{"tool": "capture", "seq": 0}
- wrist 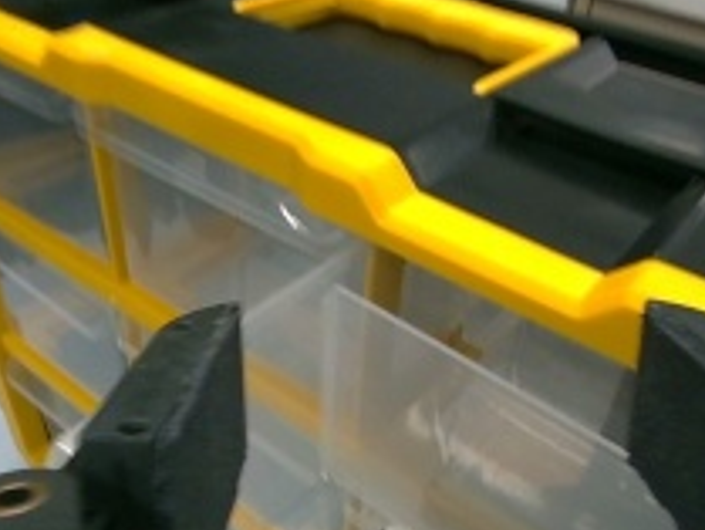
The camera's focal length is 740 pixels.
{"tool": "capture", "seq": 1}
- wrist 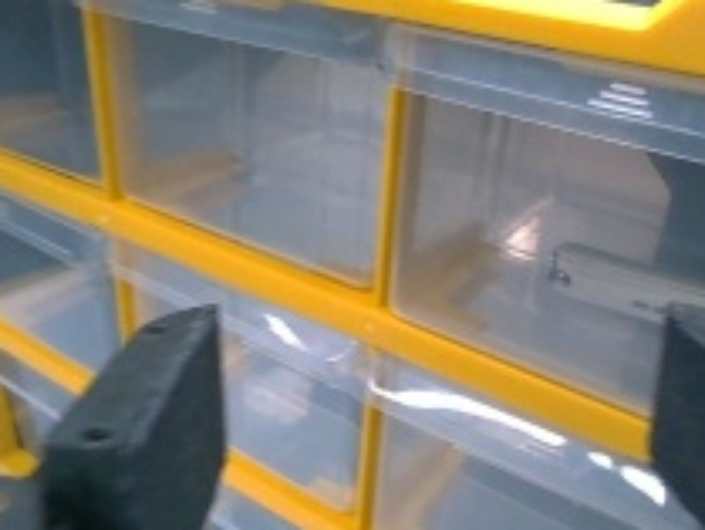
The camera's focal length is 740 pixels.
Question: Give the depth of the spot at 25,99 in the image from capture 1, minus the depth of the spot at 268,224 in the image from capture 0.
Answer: 94 mm.

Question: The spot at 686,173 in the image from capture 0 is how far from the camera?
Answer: ~191 mm.

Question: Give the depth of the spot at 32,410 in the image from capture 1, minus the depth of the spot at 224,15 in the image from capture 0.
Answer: 139 mm.

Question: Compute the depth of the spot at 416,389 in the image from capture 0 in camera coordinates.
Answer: ~172 mm.

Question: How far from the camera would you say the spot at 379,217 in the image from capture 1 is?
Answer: ~208 mm.

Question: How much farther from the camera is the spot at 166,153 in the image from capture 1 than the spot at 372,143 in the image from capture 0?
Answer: 69 mm.

